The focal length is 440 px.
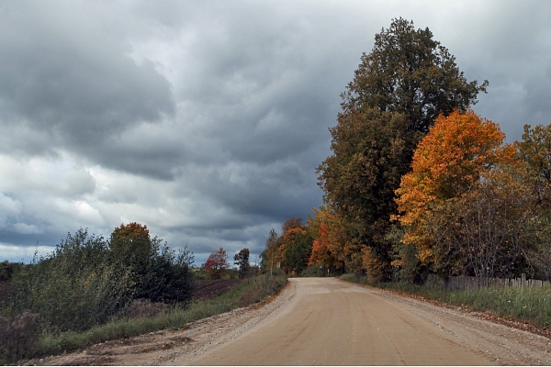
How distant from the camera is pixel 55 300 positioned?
15.3 m

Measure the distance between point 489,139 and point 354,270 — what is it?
25706 millimetres

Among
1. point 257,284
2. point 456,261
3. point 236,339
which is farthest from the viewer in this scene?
point 257,284

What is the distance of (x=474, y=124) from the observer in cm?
2428

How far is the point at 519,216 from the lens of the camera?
20.8m

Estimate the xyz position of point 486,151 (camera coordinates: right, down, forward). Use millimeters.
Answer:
(11597, -1743, 24359)

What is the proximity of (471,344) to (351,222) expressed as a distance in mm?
27778

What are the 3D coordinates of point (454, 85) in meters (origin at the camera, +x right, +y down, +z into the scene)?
(13.26, -7.26, 32.88)

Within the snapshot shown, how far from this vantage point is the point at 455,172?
78.8 ft

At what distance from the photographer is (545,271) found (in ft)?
58.5

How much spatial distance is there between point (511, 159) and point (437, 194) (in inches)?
195

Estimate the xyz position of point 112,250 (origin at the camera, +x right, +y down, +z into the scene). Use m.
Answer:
(-9.53, 3.95, 25.89)

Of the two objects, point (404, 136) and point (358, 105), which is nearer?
point (404, 136)

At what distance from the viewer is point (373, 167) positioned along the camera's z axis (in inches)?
1195

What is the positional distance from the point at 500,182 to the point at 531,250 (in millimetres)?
3484

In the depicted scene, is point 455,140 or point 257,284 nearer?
point 455,140

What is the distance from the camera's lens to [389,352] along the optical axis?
9.44 m

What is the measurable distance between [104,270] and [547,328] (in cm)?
1707

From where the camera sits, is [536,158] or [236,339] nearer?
[236,339]

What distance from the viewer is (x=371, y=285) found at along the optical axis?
38.9 m

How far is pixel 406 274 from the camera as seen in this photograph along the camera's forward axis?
29391 millimetres

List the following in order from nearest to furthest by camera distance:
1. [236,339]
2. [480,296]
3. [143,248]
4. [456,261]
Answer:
[236,339] < [480,296] < [456,261] < [143,248]

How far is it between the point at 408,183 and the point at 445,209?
3844 millimetres
